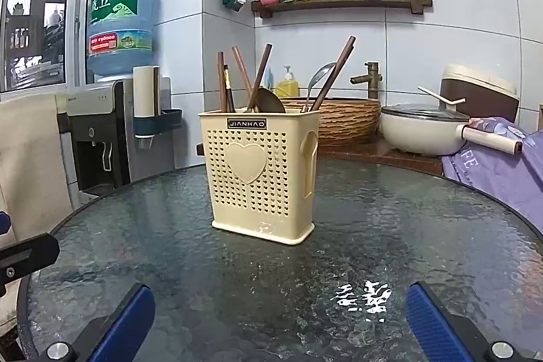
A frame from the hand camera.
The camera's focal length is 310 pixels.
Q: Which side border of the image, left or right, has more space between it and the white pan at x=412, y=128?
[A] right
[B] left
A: B
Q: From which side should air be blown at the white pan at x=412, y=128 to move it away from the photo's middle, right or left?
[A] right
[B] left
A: B
